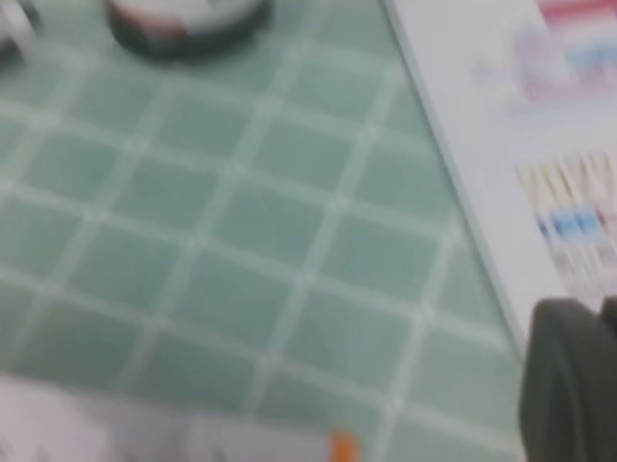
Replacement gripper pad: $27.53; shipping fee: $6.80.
Query: What is the distance between the camera and the green checked tablecloth at (x=223, y=236), in inches? Tell me briefly.
Result: 14.1 inches from the camera.
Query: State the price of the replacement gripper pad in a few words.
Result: $27.53
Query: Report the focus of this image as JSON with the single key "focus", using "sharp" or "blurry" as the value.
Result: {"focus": "blurry"}
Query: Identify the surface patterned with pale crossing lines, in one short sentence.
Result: It is a green checked tablecloth or similar covering.
Query: Estimate depth: the white booklet at (x=601, y=61). Give it in inches. Answer in a sentence.
Result: That's 15.3 inches.
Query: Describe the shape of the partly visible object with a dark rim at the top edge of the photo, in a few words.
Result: Round, with a curved edge
